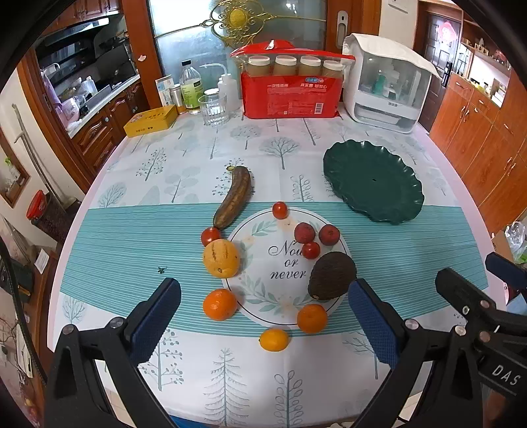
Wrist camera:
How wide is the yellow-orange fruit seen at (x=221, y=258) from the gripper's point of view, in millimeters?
51

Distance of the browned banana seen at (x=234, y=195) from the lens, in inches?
13.3

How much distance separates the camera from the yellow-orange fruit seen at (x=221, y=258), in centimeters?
25.8

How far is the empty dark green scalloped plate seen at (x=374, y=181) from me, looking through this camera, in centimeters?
38.3

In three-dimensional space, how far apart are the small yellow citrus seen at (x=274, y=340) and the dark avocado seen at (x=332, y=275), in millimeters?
110

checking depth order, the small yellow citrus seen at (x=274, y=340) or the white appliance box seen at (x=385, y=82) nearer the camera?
small yellow citrus

